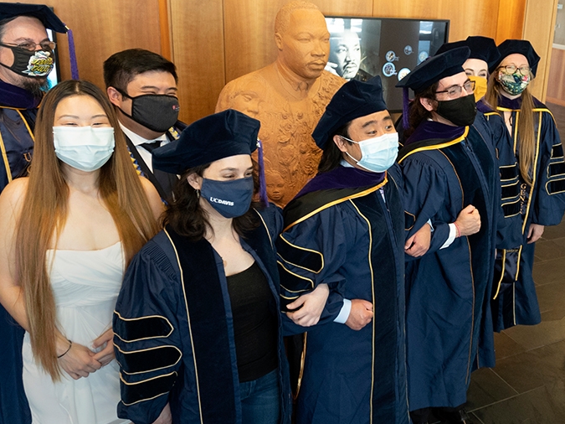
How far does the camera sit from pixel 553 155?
3847mm

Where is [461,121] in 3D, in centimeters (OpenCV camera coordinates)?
(87, -44, 301)

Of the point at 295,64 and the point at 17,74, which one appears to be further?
the point at 295,64

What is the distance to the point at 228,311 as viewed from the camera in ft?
6.59

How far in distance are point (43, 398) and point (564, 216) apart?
6.27 meters

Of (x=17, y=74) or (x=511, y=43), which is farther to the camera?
(x=511, y=43)

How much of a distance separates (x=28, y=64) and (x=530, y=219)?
3.01m

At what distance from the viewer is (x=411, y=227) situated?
9.48 ft

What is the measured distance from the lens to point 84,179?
213 centimetres

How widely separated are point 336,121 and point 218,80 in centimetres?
248

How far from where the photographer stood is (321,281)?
2.38 meters

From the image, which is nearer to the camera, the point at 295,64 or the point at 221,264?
the point at 221,264

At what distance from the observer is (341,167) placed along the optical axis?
8.32 ft

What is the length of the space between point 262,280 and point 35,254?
0.75m

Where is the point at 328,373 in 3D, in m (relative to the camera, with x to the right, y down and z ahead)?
(0.19, 0.65, 2.49)

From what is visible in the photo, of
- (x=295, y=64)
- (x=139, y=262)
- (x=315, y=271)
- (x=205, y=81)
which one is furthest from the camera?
(x=205, y=81)

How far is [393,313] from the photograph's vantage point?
255 centimetres

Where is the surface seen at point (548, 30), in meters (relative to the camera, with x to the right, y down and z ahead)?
(2.51, -1.71, 5.85)

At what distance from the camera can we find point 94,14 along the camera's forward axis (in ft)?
15.9

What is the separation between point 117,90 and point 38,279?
3.64ft

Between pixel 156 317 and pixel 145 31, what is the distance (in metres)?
3.68

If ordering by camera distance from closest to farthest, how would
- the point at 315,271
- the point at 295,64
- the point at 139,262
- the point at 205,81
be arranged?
the point at 139,262 < the point at 315,271 < the point at 295,64 < the point at 205,81

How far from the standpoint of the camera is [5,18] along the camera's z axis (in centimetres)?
254
